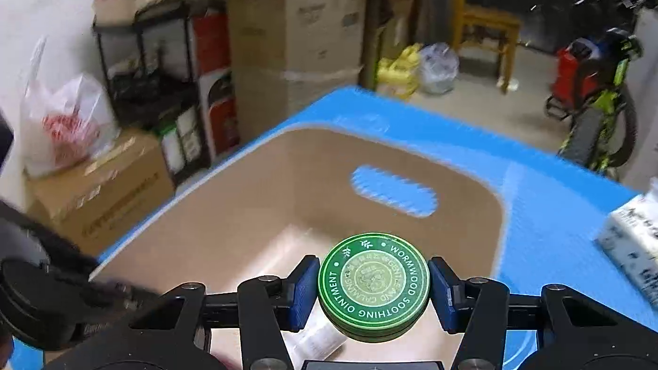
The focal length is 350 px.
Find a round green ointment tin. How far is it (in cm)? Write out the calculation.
Location: (372, 286)
Opposite edges: (318, 287), (429, 287)
Size in the image = 429 - 318 = 111 px
Real size ≈ 3.8 cm
Depth = focal length * real size / size in the image = 350 * 3.8 / 111 = 12.0 cm
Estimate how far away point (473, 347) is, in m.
0.064
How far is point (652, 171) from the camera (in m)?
1.132
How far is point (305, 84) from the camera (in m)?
1.010
